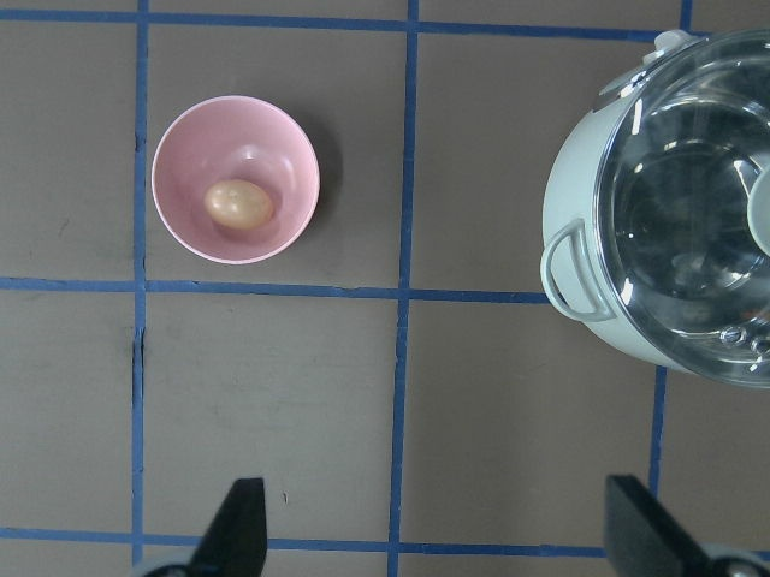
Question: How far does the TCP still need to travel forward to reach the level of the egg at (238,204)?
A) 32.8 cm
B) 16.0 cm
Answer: A) 32.8 cm

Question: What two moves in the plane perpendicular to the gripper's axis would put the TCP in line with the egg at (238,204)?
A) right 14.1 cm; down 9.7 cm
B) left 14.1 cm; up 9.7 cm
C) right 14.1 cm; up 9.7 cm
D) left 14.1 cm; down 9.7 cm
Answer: B) left 14.1 cm; up 9.7 cm

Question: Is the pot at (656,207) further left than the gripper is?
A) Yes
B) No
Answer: B) No

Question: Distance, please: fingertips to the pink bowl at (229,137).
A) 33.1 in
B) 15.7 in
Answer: B) 15.7 in

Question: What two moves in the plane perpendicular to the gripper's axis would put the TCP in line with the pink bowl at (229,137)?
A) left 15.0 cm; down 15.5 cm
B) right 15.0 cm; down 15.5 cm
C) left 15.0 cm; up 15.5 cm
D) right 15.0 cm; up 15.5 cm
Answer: C) left 15.0 cm; up 15.5 cm

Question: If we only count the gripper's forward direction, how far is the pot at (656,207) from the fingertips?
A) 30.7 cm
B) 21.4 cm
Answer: A) 30.7 cm

